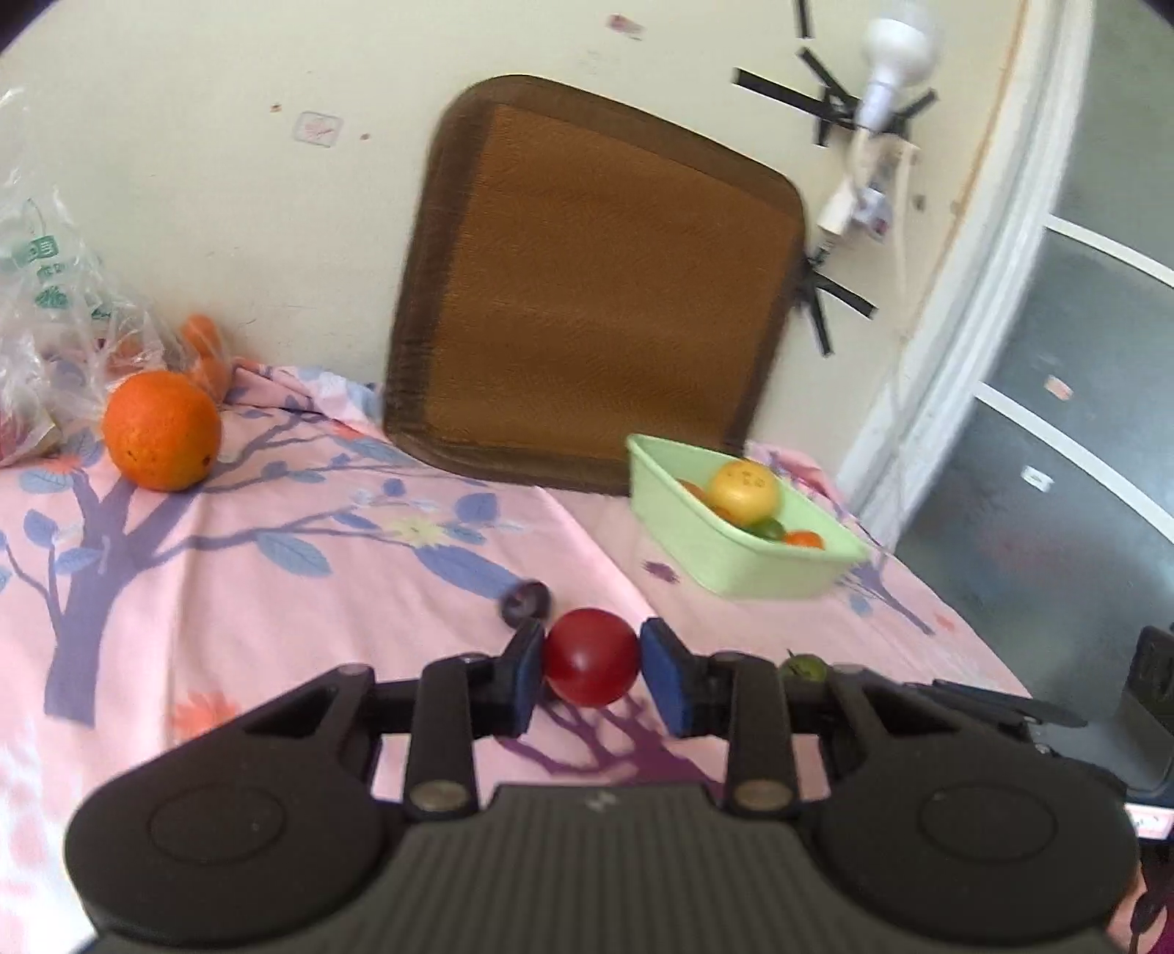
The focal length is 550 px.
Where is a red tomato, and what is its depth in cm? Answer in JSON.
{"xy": [588, 650], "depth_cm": 13.8}
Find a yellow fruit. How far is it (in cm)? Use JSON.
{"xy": [743, 488], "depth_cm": 45.8}
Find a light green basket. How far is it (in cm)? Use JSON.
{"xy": [719, 555], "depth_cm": 34.7}
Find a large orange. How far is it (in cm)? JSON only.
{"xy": [161, 425], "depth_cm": 20.3}
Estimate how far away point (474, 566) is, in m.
0.290
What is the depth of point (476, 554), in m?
0.300
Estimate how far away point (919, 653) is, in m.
0.398
